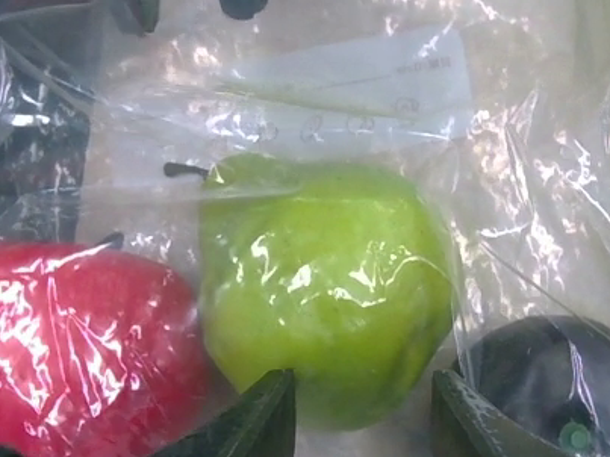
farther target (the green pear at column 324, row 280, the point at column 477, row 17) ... point at column 477, row 17
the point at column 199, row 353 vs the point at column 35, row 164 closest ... point at column 199, row 353
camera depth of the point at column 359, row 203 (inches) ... 6.2
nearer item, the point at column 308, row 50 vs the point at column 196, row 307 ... point at column 196, row 307
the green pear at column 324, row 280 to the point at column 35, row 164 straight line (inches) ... 4.9
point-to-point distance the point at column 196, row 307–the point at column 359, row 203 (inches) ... 1.8
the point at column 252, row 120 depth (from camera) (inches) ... 8.7
